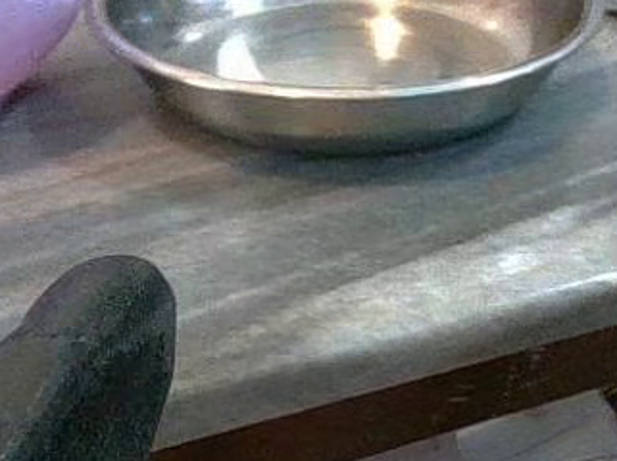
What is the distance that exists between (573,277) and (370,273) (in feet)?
0.16

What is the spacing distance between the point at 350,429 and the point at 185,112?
10.0 centimetres

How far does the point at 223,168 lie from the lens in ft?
0.73

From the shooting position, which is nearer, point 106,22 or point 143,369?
point 143,369

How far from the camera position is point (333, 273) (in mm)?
185

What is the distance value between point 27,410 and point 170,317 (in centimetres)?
3.3

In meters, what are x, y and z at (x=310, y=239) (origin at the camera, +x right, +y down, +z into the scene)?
(0.001, 0.002, 0.196)

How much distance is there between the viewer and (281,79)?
25.6 centimetres

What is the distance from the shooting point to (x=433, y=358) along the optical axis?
17.5 centimetres

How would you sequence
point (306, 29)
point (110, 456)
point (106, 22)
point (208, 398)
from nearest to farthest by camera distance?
1. point (110, 456)
2. point (208, 398)
3. point (106, 22)
4. point (306, 29)

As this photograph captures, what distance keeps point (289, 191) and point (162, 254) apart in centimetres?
3.9

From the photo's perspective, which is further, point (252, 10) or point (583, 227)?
point (252, 10)

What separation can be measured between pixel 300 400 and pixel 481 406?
51mm

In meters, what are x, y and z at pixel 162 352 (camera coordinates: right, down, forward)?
(-0.017, 0.015, 0.095)

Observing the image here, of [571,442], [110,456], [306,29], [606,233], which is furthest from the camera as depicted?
[571,442]

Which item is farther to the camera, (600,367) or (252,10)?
(252,10)

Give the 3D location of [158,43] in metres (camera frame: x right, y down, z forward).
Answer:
(-0.047, -0.059, 0.253)

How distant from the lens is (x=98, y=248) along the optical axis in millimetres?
195

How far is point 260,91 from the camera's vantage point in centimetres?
19.6

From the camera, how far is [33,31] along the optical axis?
0.22 m

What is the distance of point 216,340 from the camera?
170 millimetres

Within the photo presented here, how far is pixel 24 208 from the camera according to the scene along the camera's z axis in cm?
21.0
